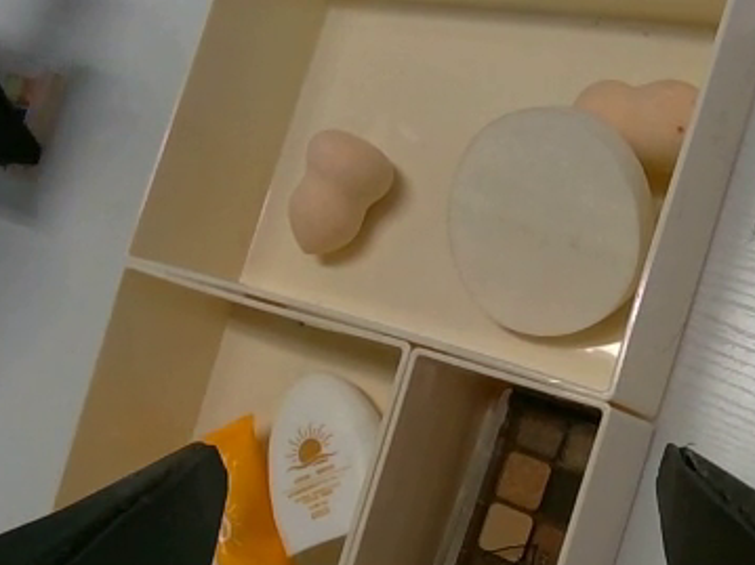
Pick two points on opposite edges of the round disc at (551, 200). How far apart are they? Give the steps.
Actual size ≈ 8.5 cm
Edge pixels: (551, 108), (551, 335)
Size in the image = 335 - 108 = 227 px
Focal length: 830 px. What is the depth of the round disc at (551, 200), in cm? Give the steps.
Depth = focal length · actual size / size in the image = 830 · 8.5 / 227 = 31.1 cm
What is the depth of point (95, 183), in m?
0.469
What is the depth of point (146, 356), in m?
0.366
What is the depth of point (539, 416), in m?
0.317
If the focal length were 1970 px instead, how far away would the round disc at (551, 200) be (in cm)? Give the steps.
Depth = focal length · actual size / size in the image = 1970 · 8.5 / 227 = 73.8 cm
